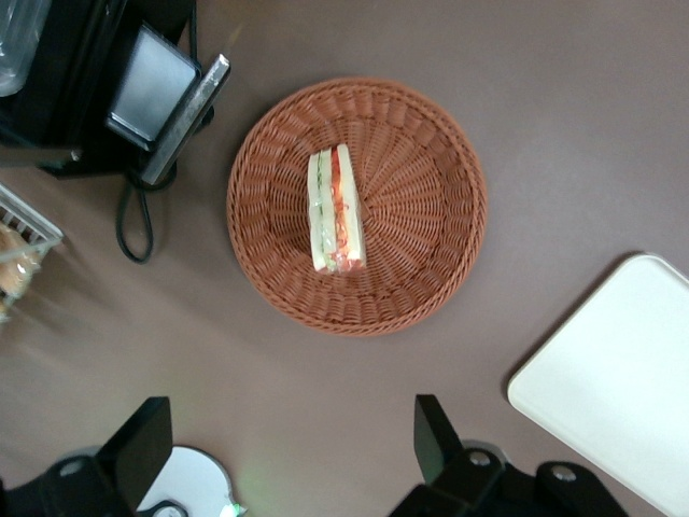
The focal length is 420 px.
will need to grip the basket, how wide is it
Roughly 29.3 centimeters.

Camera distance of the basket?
Roughly 50.1 centimeters.

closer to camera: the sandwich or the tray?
The sandwich.

